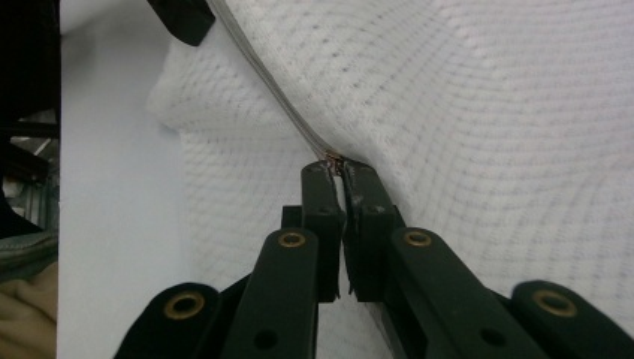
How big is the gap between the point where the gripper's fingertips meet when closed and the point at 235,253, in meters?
0.06

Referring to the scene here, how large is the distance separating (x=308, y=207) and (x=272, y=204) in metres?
0.06

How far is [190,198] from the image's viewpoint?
16.1 cm

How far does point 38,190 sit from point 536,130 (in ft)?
4.88

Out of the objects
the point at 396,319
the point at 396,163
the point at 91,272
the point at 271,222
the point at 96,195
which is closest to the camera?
the point at 396,319

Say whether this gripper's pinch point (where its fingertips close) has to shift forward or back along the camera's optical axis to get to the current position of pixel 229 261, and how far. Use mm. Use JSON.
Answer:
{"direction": "forward", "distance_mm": 26}

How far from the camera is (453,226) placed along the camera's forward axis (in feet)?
0.36

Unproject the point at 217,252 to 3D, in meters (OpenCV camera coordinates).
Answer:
(-0.043, 0.032, 0.142)

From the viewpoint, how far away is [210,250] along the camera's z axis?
144 mm

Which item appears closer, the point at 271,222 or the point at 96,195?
the point at 271,222

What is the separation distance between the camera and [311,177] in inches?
3.61

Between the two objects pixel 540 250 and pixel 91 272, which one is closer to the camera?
pixel 540 250

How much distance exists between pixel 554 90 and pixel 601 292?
79 mm

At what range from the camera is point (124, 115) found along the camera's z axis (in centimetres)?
20.6

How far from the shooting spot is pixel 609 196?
0.11m

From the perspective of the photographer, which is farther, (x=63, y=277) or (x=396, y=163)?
(x=63, y=277)

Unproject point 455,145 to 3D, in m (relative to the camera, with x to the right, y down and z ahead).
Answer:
(0.057, -0.014, 0.132)

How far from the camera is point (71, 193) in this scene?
18.8 centimetres

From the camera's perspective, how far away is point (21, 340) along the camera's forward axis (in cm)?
20.9

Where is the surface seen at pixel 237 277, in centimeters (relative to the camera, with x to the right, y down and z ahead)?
(-3.1, 3.8, 12.6)

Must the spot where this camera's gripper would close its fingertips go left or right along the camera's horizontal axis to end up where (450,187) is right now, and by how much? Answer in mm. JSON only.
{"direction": "right", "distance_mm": 43}

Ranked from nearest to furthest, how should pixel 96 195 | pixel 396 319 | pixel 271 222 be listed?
pixel 396 319 → pixel 271 222 → pixel 96 195

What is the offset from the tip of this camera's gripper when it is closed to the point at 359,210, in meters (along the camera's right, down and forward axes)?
(0.001, 0.001, -0.035)

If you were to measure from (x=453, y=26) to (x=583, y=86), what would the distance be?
6.5 centimetres

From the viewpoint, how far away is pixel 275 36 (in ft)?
0.32

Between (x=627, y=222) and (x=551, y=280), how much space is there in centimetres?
3.2
